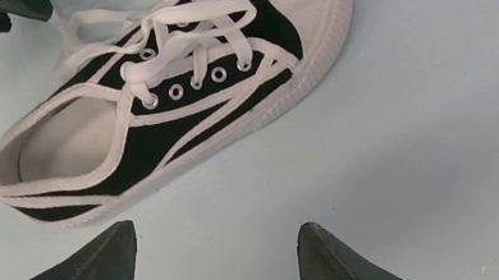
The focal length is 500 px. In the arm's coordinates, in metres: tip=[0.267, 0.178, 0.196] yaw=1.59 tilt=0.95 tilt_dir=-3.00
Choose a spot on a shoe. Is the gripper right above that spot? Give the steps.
Shoe: pixel (206, 68)
Spot straight below the gripper: (263, 214)
Gap right in the picture ≈ -0.026 m
Gap up in the picture ≈ 0.083 m
Picture right, in the arm's axes = (cos(yaw), sin(yaw)) = (cos(1.59), sin(1.59)) = (-0.019, 1.000)
Picture up, in the arm's axes = (-sin(yaw), cos(yaw)) = (-1.000, -0.019)
Move = gap right * picture right + gap up * picture up = -0.026 * (-0.019, 1.000) + 0.083 * (-1.000, -0.019) = (-0.083, -0.028) m
Target = tip + move = (0.267, 0.178) + (-0.083, -0.028) = (0.184, 0.150) m
Distance to move = sqrt((-0.083)^2 + (-0.028)^2) = 0.088 m
Lined up (within 0.02 m)? 0.088 >= 0.02, so no
